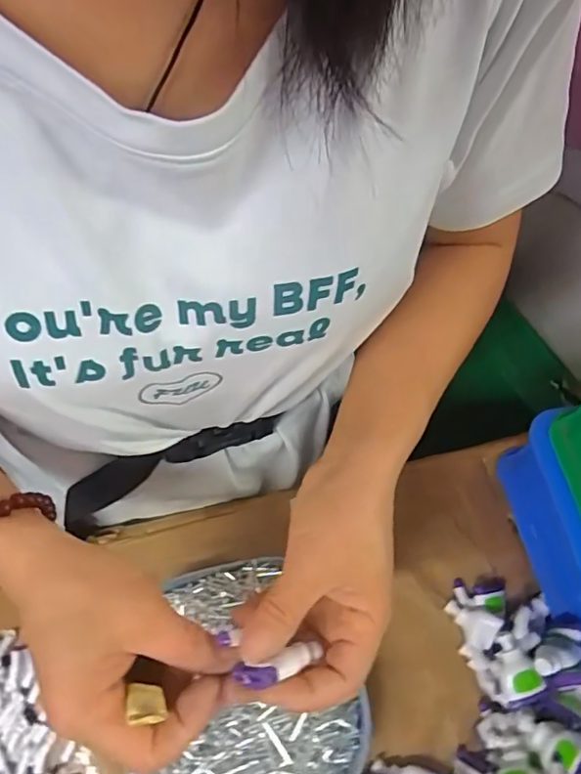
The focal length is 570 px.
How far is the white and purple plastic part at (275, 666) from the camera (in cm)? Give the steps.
Opposite edges: (235, 681), (322, 649)
Actual size ≈ 4.1 cm
Apparent size = √((322 - 235)² + (681 - 649)²) = 93 px
Depth = focal length × actual size / apparent size = 570 × 4.1 / 93 = 25.1 cm
